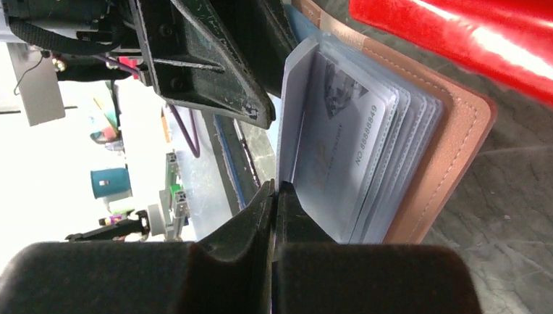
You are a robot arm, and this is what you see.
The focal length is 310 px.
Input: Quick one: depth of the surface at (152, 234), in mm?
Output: 1072
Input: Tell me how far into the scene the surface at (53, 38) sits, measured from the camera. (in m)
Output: 0.212
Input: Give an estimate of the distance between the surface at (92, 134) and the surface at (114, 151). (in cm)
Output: 26.5
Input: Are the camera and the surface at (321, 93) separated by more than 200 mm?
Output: No.
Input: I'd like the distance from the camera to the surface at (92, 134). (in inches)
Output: 115.7
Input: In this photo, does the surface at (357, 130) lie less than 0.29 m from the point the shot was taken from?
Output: Yes.
